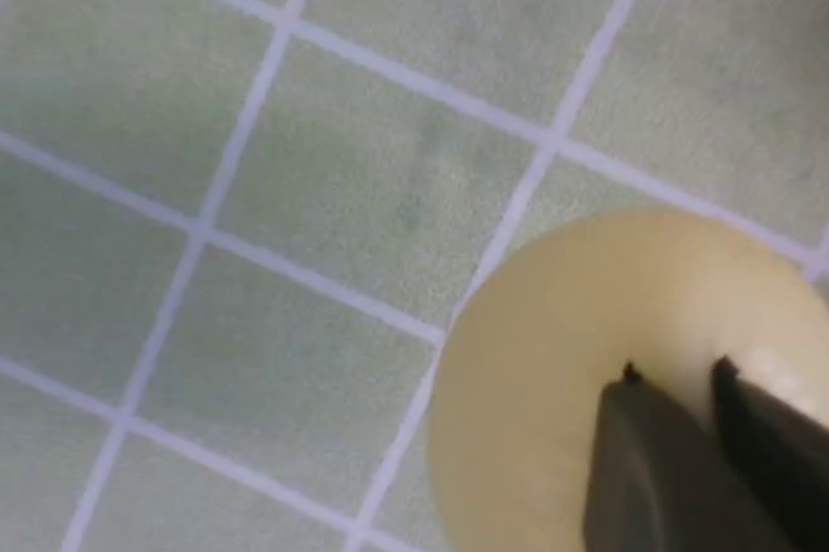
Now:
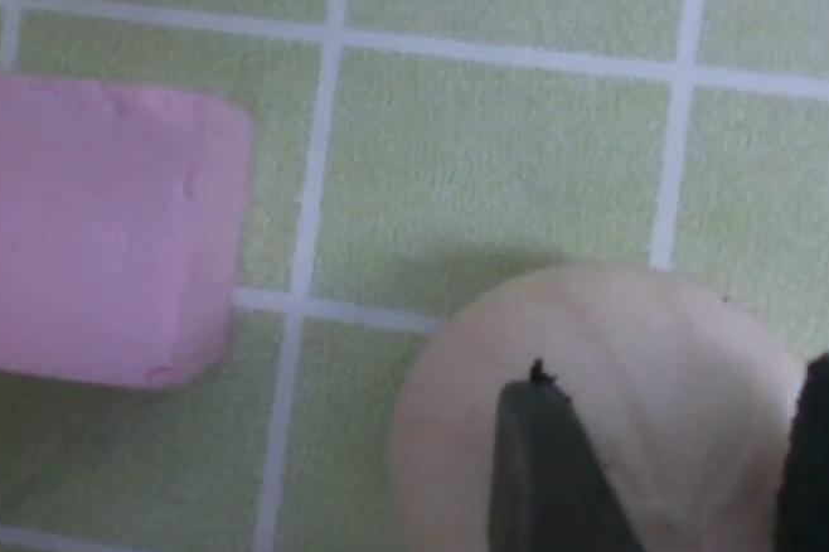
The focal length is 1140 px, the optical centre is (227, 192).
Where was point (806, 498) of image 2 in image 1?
on the gripper
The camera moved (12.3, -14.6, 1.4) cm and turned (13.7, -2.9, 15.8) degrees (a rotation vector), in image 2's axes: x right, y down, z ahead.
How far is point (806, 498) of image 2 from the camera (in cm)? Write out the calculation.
Match in image 1: it moves with the camera, so can't triangulate
Depth by eye ≈ 11.6 cm
